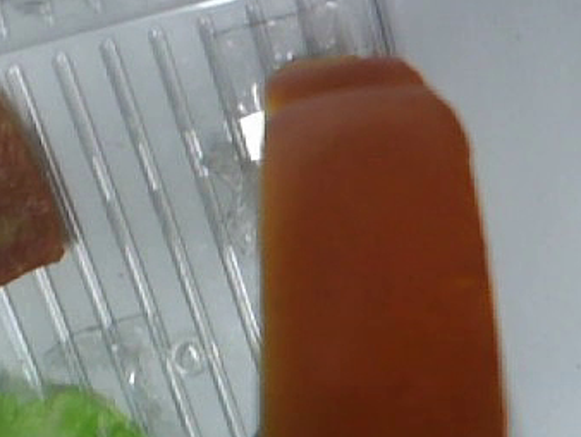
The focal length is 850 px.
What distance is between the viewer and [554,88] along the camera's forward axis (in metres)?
0.19

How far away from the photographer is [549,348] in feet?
0.66

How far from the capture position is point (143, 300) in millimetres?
208

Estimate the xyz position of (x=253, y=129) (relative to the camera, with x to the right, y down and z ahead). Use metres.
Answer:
(-0.008, -0.020, 0.196)

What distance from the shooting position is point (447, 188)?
0.07m

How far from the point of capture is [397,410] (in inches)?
2.48

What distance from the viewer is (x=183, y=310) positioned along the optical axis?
8.17 inches

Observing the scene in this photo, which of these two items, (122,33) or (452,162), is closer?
(452,162)

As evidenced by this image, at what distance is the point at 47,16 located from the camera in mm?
195

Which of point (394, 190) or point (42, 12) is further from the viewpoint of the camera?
point (42, 12)

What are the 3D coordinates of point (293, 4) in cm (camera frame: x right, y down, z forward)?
(0.1, -4.7, 18.9)

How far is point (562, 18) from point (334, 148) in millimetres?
134

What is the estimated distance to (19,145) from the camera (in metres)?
0.20

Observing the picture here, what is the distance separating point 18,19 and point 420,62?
0.292ft

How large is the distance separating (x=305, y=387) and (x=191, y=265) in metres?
0.14

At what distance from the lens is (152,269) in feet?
0.68

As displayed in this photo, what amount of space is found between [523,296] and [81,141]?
0.11 metres

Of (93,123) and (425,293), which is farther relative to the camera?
(93,123)

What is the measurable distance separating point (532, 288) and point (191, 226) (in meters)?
0.08

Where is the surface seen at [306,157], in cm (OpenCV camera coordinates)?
(0.1, -0.5, 7.0)

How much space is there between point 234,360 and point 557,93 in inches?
3.91
